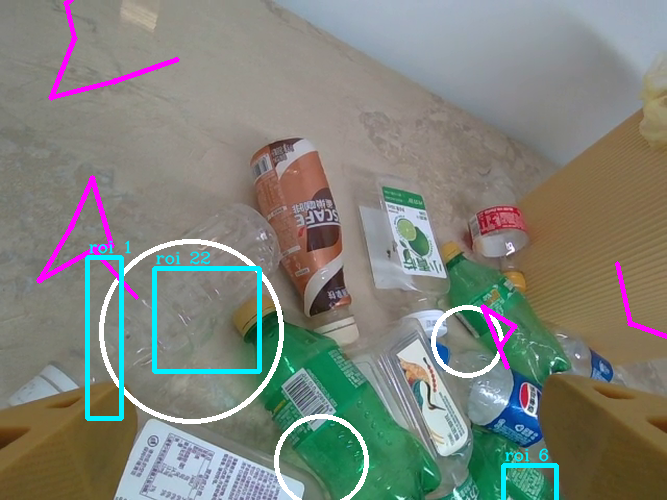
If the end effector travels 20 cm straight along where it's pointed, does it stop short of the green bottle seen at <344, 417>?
Nope.
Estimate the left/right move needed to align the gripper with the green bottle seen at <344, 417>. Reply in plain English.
I need to move sideways to line up with the green bottle seen at <344, 417>, and the move is 0.7 cm right.
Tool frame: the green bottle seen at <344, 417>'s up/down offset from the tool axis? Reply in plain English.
The vertical component of the green bottle seen at <344, 417>'s offset from the gripper axis, in the wrist image, is 11.3 cm down.
